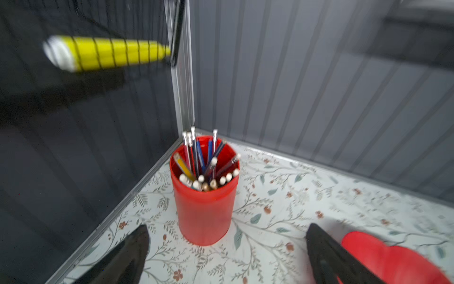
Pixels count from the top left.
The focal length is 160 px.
Query: Relative to the red bowl at x=398, y=265, is steering to the left a move away from or toward it?
Result: away from
Query: In a per-half count of items, which half's total, left or right, does the red bowl at x=398, y=265 not add to?
Result: left
